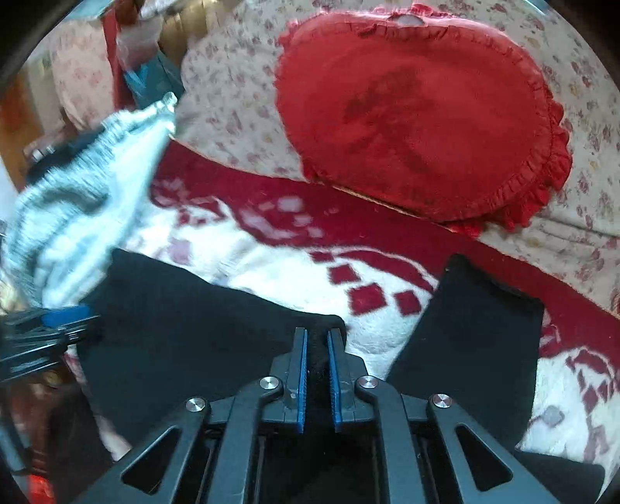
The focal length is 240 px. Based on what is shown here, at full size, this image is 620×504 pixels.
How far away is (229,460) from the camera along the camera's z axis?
4.5 cm

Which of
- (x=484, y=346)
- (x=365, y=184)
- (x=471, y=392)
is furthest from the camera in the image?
(x=365, y=184)

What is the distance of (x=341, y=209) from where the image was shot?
26.5cm

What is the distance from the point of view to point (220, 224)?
0.267 meters

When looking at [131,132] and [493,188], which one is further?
[131,132]

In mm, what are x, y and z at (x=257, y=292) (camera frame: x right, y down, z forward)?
(-45, 14, 195)

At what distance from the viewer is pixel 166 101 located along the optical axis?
1.251 ft

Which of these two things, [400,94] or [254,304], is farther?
[400,94]

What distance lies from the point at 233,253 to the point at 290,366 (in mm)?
157

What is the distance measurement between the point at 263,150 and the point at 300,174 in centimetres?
11.2

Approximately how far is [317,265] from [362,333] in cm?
7.3

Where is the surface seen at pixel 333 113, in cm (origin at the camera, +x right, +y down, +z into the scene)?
(2.7, -19.7, 24.4)

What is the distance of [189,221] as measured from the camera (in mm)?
287

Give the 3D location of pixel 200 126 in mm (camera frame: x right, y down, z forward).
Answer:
(-263, -352, 443)

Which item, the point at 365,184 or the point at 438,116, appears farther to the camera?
the point at 365,184

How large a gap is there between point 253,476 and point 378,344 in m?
0.131

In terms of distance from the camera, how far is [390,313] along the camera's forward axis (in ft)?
0.564

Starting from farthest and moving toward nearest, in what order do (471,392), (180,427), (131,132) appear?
(131,132) > (471,392) > (180,427)

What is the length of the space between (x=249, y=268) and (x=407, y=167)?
0.208 m

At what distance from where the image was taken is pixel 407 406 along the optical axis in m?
0.070

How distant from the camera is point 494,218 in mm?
255

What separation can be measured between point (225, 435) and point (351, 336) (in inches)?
4.79

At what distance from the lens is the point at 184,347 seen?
0.145 meters
